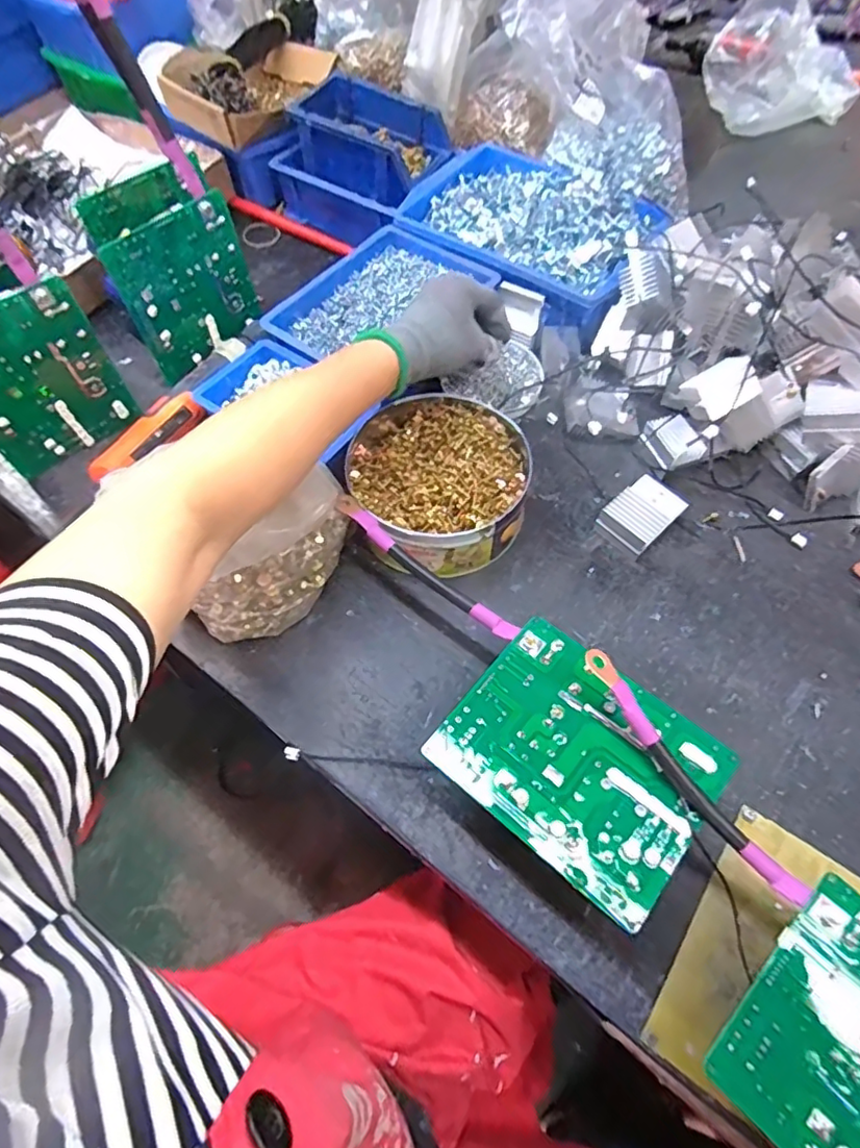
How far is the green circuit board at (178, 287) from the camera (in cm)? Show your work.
Edge pixels: (138, 226), (208, 357)
Actual size ≈ 13.9 cm
Size in the image = √((208 − 138)² + (357 − 226)²) = 149 px
Focal length ≈ 610 px
Distance from the camera = focal length × actual size / size in the image = 610 × 13.9 / 149 = 56.9 cm
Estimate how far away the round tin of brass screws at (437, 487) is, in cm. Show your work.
Edge pixels: (344, 476), (532, 476)
Actual size ≈ 16.0 cm
Size in the image = 532 − 344 = 188 px
Distance from the camera = focal length × actual size / size in the image = 610 × 16.0 / 188 = 51.9 cm
